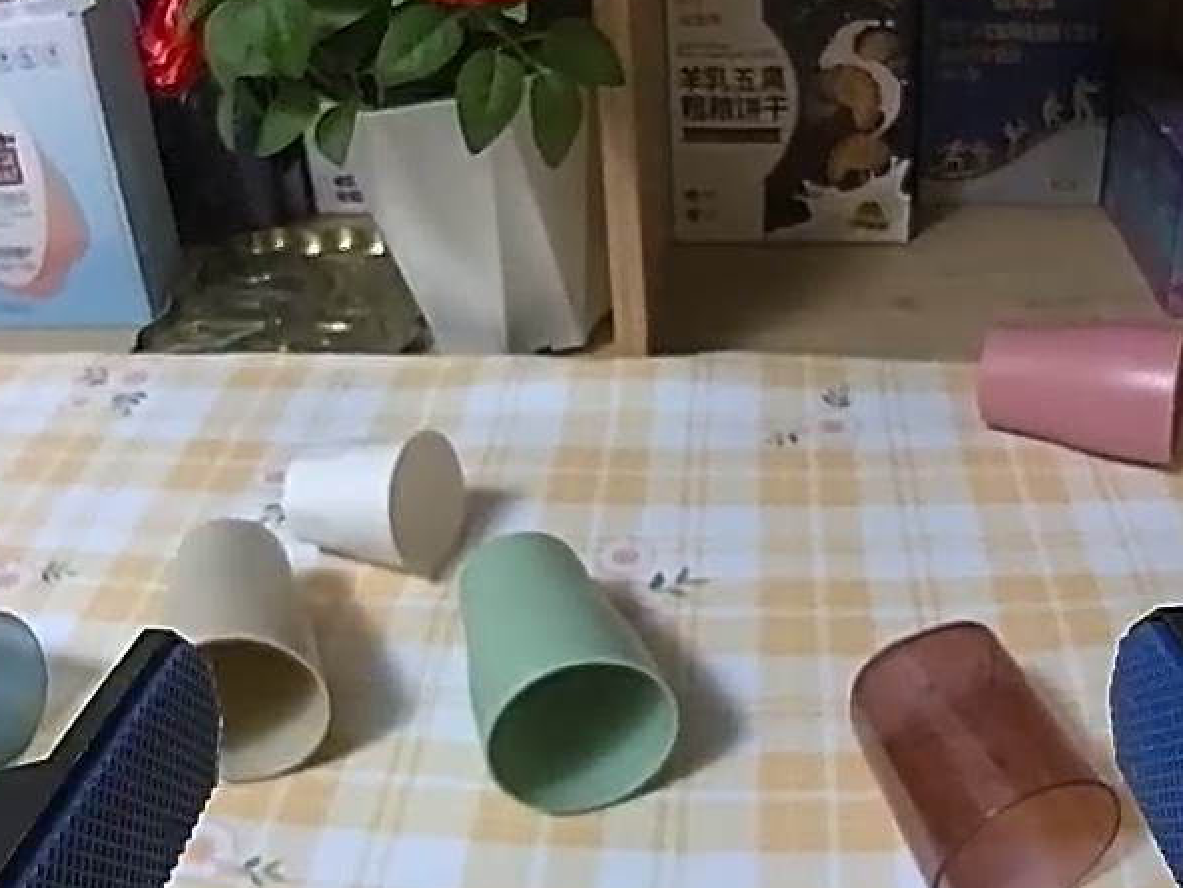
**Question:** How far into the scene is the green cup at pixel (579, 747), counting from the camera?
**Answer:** 18.2 inches

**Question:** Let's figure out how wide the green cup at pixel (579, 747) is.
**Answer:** 2.5 inches

